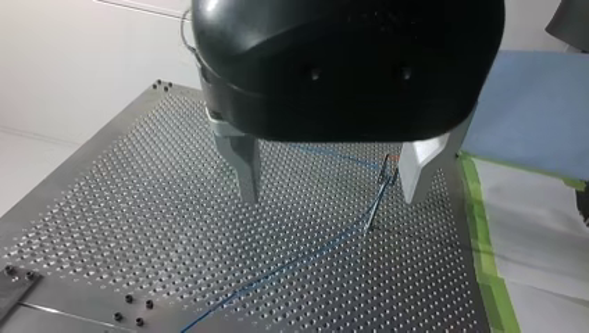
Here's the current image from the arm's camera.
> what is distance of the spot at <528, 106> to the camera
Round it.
Roughly 129 cm
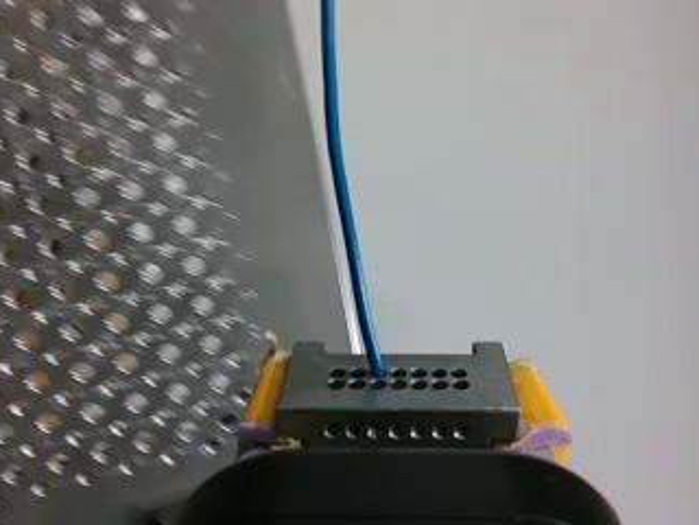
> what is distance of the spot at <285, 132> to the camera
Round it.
Roughly 34 cm
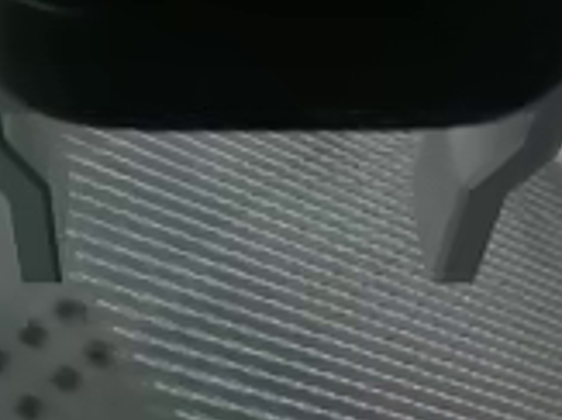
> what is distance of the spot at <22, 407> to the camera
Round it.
Roughly 51 cm
